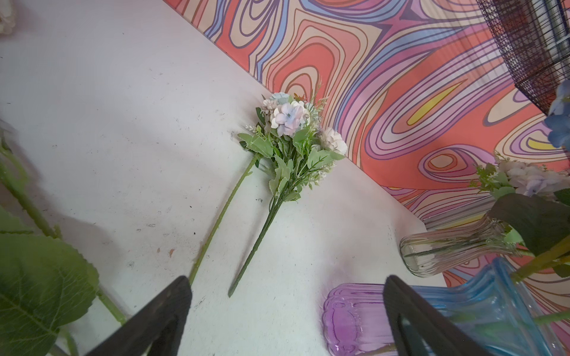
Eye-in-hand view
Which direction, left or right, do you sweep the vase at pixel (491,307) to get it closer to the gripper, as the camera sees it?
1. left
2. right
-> 1. left
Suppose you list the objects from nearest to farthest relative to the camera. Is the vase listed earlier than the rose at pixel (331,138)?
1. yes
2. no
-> 1. yes
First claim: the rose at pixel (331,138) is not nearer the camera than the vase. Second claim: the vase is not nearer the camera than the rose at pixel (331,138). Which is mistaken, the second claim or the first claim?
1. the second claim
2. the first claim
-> 1. the second claim
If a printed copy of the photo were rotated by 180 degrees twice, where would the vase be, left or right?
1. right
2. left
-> 1. right
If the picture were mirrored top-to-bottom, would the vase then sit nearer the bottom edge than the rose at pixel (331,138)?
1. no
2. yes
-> 1. no
